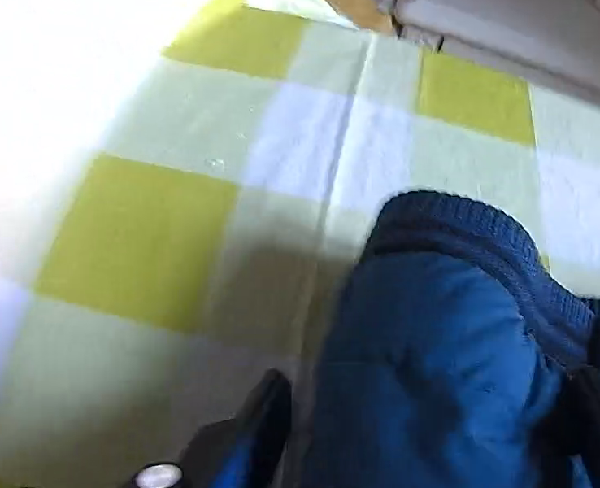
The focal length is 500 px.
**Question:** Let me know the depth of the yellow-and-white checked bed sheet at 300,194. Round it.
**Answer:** 18 centimeters.

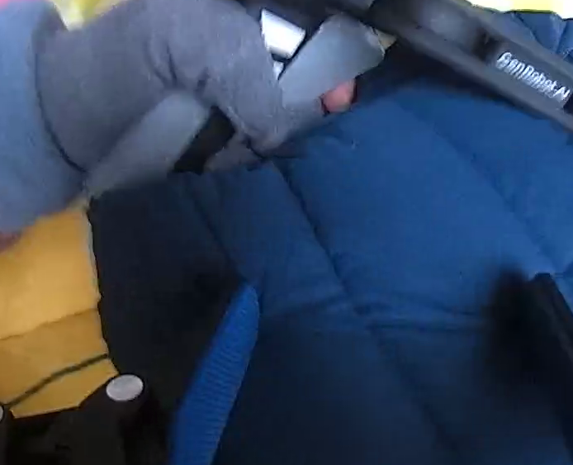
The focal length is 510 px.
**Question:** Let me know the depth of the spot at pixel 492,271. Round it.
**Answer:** 12 centimeters.

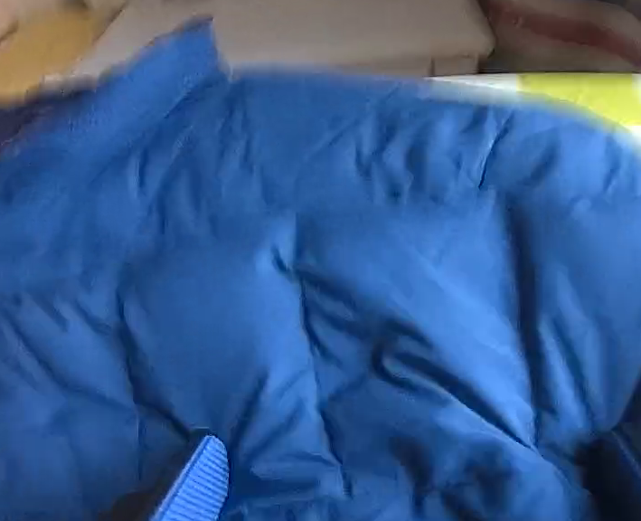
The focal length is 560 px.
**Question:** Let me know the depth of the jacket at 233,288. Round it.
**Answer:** 14 centimeters.

